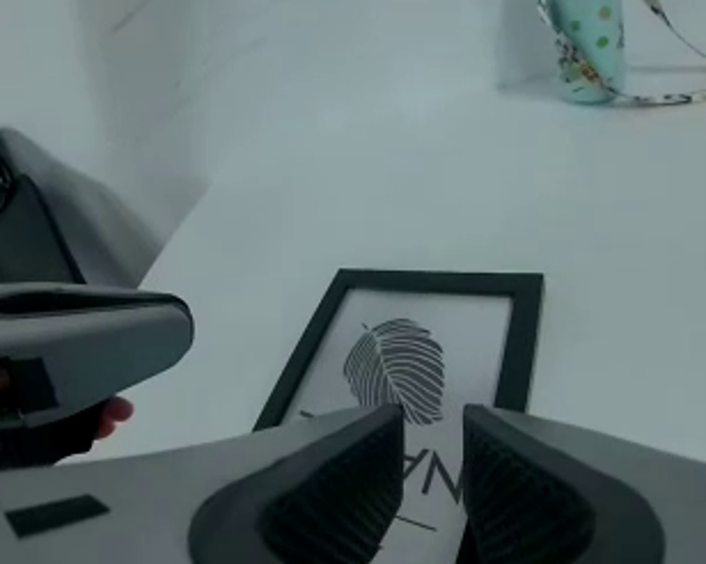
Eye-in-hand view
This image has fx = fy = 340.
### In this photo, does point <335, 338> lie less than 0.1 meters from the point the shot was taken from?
Nope

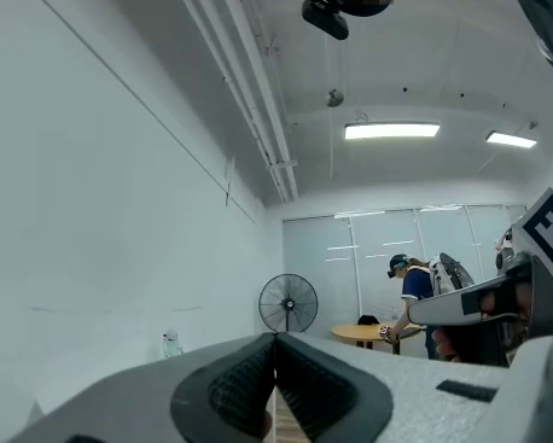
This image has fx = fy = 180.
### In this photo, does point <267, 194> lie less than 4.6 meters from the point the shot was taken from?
Yep

